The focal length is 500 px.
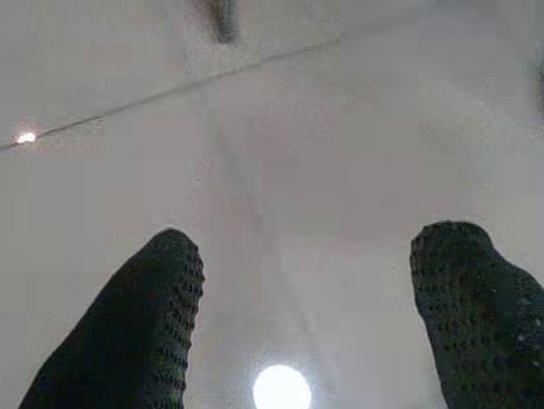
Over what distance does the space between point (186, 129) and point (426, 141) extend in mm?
398

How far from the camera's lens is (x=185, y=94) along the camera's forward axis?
833 mm

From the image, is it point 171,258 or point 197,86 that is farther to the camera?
point 197,86

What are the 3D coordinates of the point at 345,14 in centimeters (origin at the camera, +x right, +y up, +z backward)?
(13.3, 34.4, -91.0)

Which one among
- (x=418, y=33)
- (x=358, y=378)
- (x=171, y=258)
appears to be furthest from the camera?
(x=418, y=33)

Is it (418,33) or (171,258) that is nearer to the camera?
(171,258)

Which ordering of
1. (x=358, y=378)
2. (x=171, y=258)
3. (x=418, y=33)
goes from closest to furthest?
1. (x=171, y=258)
2. (x=358, y=378)
3. (x=418, y=33)

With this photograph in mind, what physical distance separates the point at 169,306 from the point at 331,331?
25.90 inches

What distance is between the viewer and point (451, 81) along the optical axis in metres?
0.886

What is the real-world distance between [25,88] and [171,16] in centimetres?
27.6

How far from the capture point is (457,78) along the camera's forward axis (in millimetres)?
889

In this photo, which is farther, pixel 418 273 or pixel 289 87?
pixel 289 87

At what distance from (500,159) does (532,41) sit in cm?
26.6

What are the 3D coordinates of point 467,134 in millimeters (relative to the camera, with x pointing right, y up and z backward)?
(335, 120, -857)

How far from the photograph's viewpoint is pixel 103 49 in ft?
2.776

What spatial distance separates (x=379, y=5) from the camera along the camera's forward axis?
92.4 centimetres

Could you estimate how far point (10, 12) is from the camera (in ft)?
2.790

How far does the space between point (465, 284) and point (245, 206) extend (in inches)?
27.37

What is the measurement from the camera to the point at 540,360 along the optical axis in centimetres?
6.0

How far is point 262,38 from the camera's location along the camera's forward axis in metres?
0.877

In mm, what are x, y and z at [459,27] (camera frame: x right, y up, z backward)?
(346, 326, -927)

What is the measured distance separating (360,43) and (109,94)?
44.2 centimetres

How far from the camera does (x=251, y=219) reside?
30.07 inches
